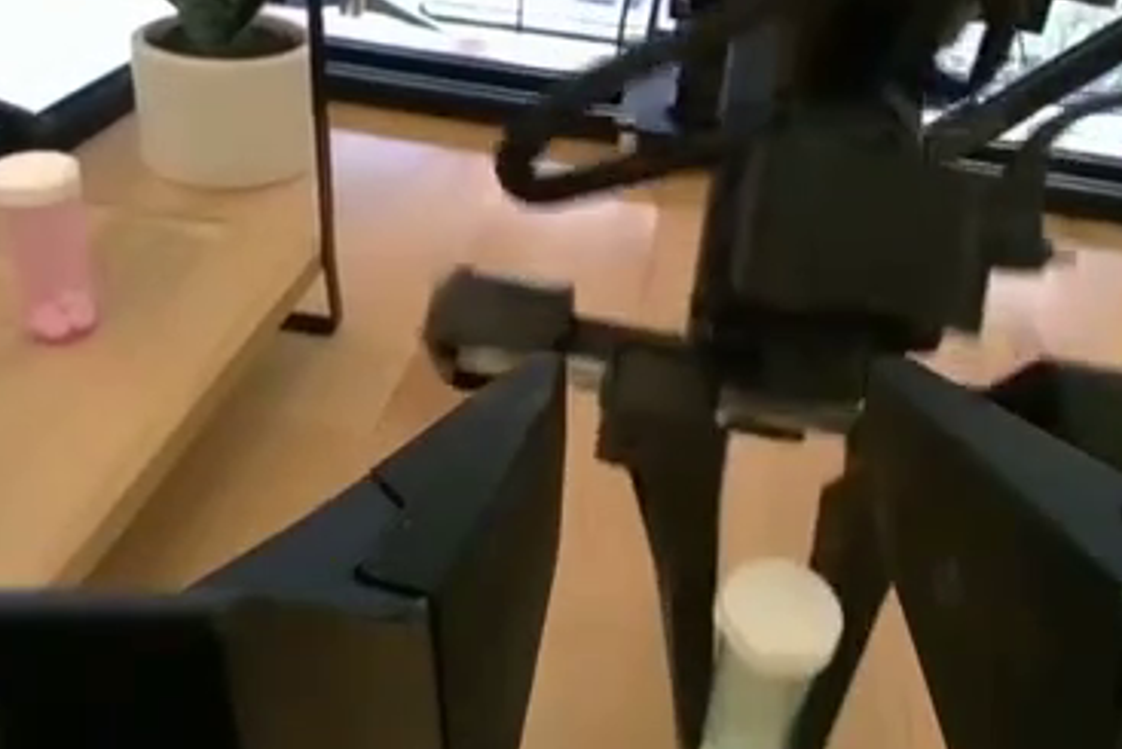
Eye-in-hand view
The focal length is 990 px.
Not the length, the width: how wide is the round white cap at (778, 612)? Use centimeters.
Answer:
2.8 cm
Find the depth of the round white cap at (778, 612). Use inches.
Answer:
8.3 in
